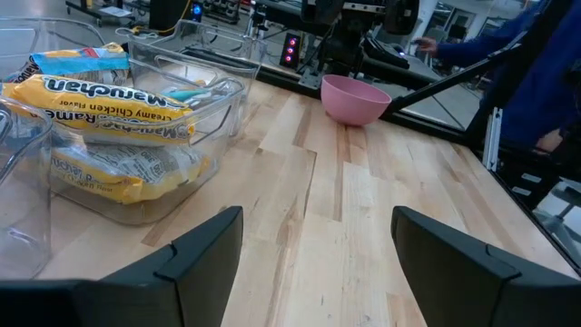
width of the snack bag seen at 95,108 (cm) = 5
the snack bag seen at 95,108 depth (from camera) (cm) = 22
